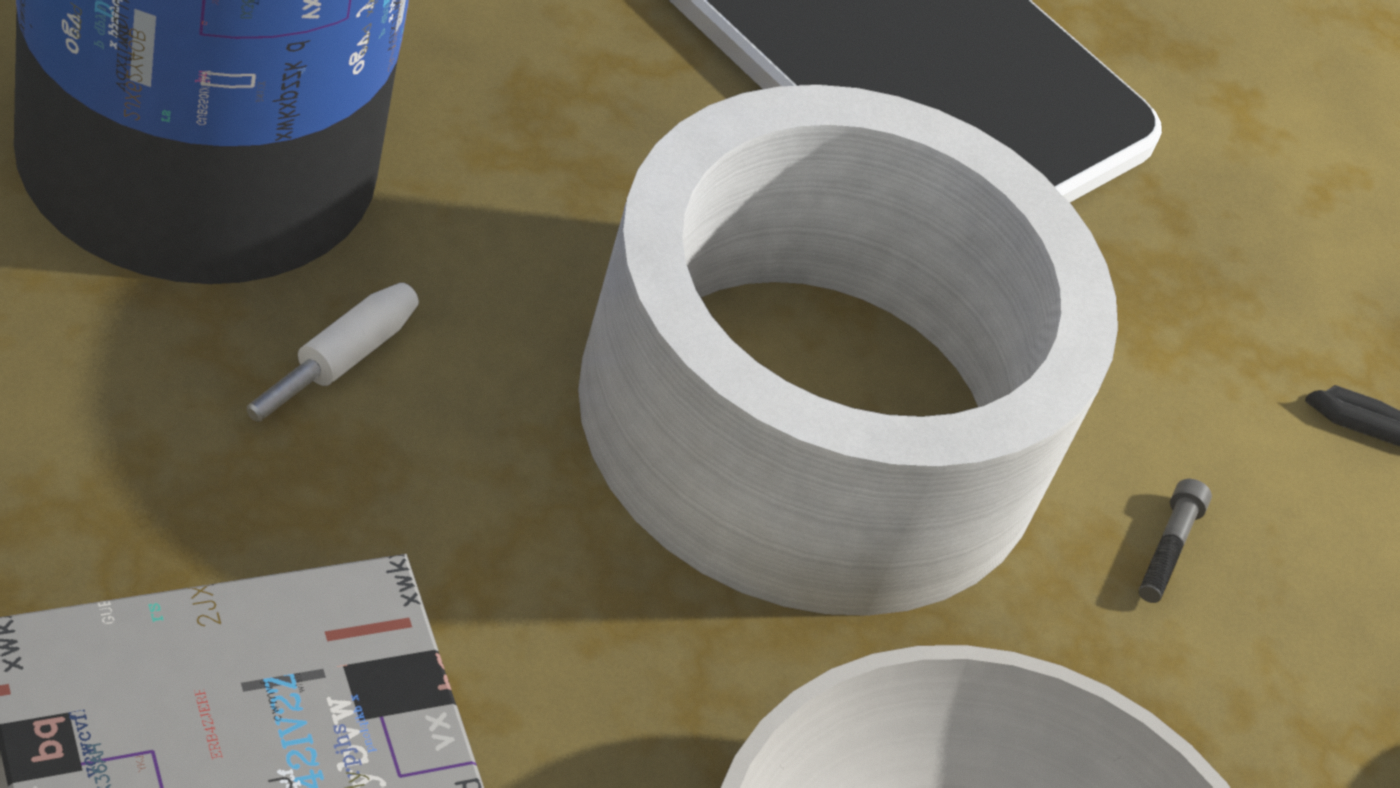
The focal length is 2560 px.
- Range to the plug seen at [341, 345]?
A. 12 inches
B. 20 inches
- B. 20 inches
- distance from camera to the bolt seen at [1174, 536]?
A. 10 inches
B. 21 inches
- B. 21 inches
- distance from camera to the surface at [301, 25]?
A. 19 inches
B. 40 inches
C. 88 inches
- A. 19 inches
